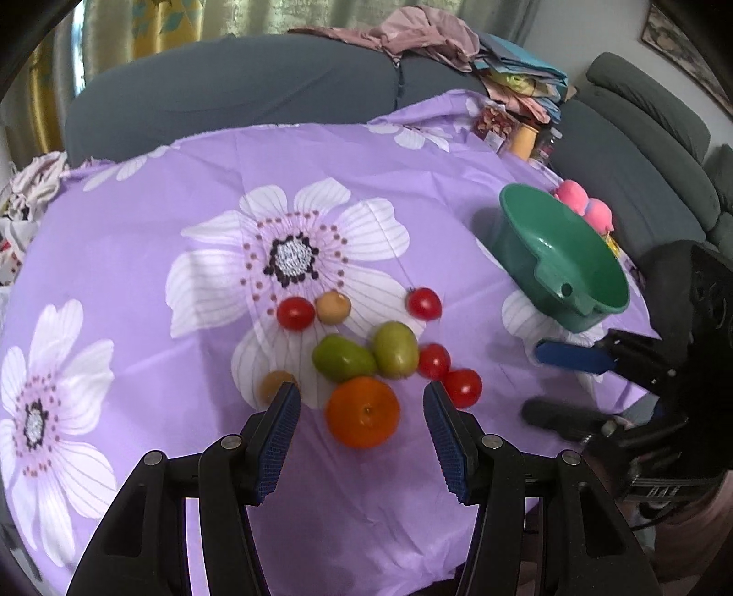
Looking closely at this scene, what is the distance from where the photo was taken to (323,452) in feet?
0.529

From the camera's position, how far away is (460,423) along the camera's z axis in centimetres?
8.4

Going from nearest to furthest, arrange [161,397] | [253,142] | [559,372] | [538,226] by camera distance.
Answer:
[161,397]
[559,372]
[538,226]
[253,142]

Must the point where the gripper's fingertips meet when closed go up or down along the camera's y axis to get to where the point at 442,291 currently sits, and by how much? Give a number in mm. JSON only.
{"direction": "up", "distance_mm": 56}

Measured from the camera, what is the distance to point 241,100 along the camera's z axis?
15.30 inches

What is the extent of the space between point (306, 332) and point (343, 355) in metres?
0.047

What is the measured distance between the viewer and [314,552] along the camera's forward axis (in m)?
0.111

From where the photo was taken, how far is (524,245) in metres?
0.224

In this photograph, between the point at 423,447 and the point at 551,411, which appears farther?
the point at 423,447

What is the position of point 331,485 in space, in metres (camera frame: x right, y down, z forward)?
(-0.020, 0.102, 0.147)

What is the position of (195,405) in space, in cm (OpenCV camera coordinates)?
(-10.4, 5.6, 14.4)

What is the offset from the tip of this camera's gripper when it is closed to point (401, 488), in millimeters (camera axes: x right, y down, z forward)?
(22, 72, 19)

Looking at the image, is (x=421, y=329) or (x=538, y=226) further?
(x=538, y=226)

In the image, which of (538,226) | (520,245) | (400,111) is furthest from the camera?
(400,111)

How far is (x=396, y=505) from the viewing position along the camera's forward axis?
0.139 meters

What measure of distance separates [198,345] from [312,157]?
319 mm

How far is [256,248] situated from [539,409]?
0.234 m

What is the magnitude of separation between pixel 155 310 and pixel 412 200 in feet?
0.924

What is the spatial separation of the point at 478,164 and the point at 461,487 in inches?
21.93

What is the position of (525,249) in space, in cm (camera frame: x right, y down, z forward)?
(14.7, -6.0, 22.4)

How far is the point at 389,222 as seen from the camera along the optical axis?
27.3cm

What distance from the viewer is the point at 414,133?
0.469m

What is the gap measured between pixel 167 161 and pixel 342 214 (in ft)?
1.025

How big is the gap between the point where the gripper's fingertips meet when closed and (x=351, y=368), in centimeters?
5.2

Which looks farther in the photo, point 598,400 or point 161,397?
point 598,400

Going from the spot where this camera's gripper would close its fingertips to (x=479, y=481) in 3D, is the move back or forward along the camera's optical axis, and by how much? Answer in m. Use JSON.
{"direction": "back", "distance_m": 0.068}

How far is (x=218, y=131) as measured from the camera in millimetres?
397
